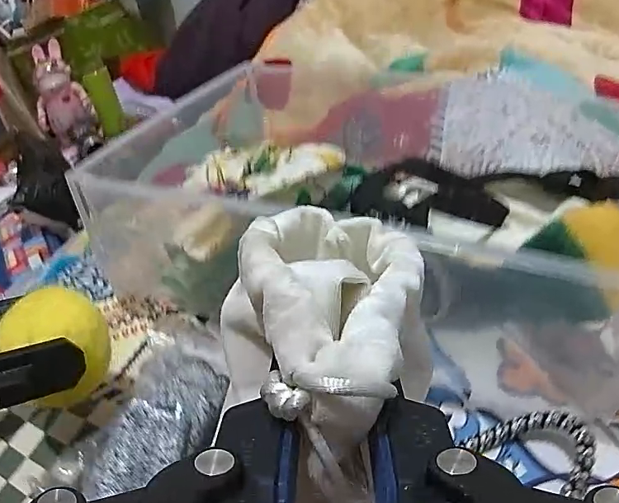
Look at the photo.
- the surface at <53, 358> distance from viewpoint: 0.154 m
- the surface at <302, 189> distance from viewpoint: 0.230 m
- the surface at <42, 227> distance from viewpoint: 0.775 m
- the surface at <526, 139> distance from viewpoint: 0.344 m
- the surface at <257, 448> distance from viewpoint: 0.086 m
